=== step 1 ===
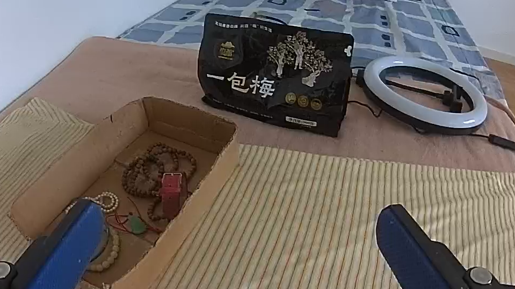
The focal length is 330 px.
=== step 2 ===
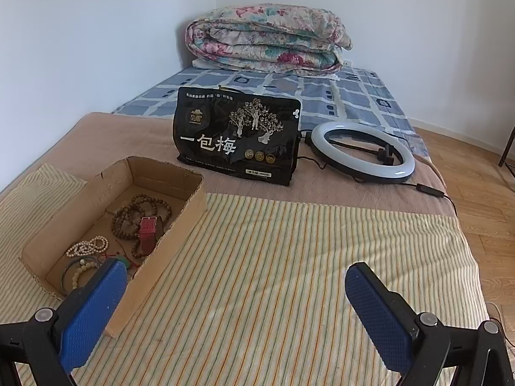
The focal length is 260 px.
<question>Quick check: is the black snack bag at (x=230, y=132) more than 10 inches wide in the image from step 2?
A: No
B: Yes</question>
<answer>A: No</answer>
